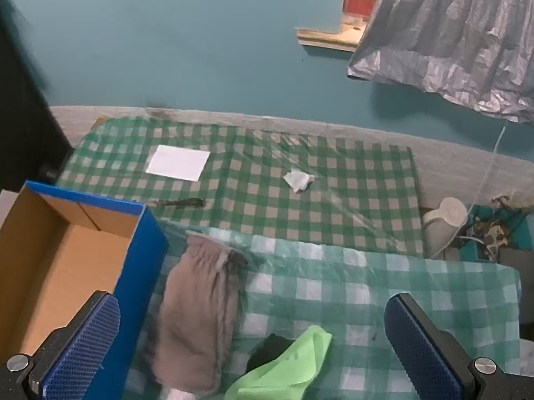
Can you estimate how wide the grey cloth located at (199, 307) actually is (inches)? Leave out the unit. 3.6
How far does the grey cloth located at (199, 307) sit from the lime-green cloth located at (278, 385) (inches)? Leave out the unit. 5.3
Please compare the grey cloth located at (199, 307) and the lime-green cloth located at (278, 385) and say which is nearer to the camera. lime-green cloth
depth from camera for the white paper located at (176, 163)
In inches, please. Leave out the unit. 39.6
